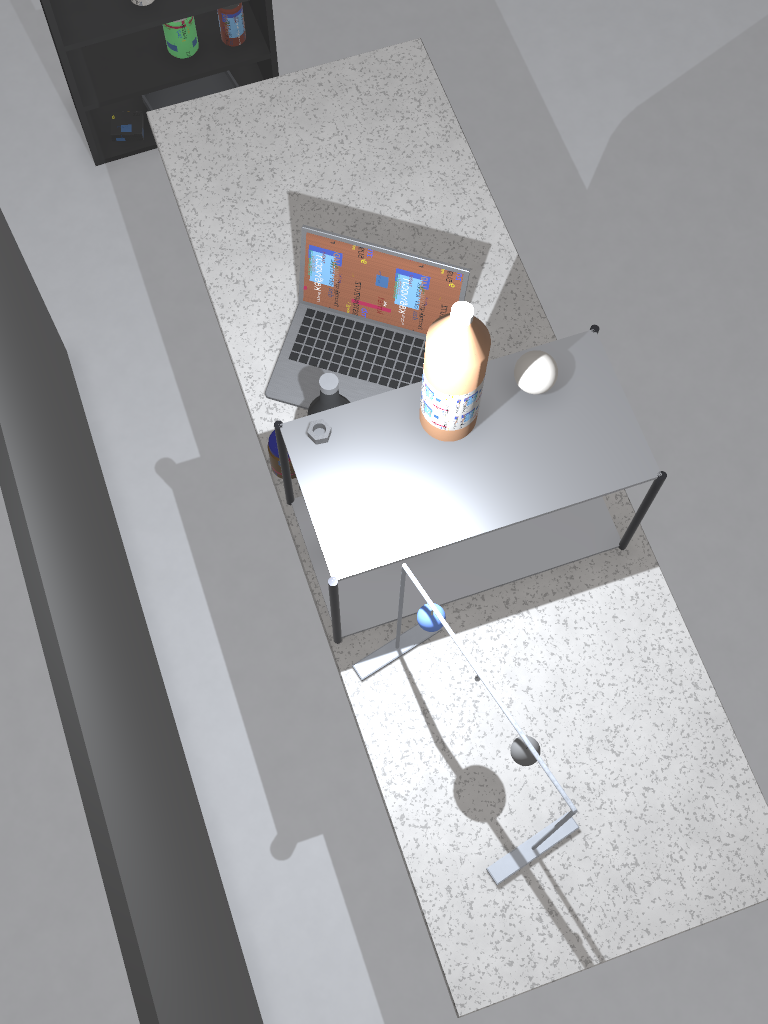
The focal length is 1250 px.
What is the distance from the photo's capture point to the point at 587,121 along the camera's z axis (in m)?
3.47

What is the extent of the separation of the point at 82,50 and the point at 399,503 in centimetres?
200.3

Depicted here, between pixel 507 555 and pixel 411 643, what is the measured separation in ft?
0.75

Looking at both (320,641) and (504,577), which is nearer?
(504,577)

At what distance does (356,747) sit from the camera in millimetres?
2836

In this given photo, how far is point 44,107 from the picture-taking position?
3.47 m

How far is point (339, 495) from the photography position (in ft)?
6.08

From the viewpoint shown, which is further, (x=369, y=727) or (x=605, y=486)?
(x=369, y=727)

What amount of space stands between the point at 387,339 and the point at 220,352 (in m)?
1.00

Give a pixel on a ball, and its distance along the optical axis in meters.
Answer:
(523,752), 1.629 meters

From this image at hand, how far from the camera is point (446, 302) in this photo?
2.21 m

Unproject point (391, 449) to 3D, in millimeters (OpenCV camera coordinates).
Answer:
(11, -94, 1882)

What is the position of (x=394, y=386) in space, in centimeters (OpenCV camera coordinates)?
(1.9, -22.7, 225.8)

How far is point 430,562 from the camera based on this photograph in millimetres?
2142

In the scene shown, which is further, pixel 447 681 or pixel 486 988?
pixel 447 681

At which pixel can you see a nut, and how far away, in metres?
(319, 425), 1.885 metres

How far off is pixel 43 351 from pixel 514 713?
1.22m

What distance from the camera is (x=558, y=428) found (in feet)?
6.23

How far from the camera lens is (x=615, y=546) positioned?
2.16 metres
